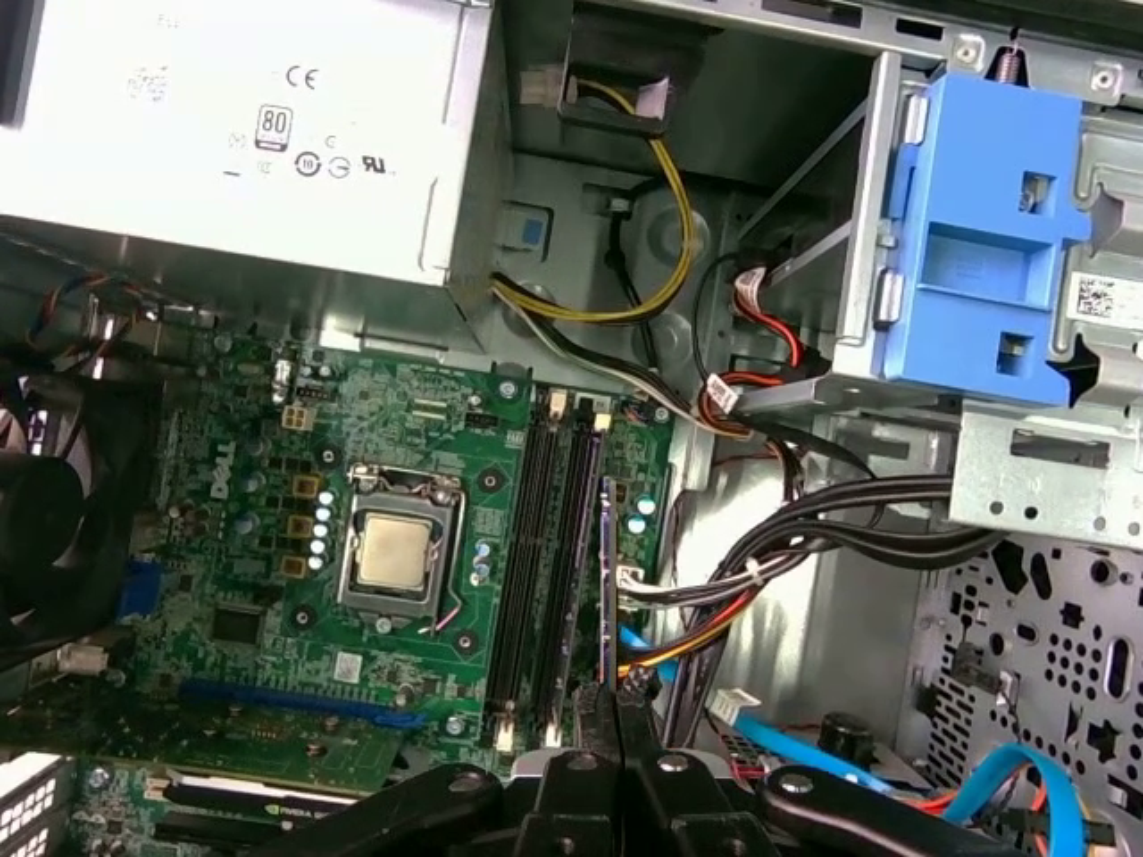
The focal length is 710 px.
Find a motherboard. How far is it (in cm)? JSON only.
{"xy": [367, 504], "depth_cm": 32.1}
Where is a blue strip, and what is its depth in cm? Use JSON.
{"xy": [1006, 759], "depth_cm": 22.4}
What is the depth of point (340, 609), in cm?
32.6
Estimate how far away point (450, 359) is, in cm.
33.6
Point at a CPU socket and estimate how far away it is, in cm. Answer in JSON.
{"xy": [406, 513], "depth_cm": 32.3}
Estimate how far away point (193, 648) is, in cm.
32.2
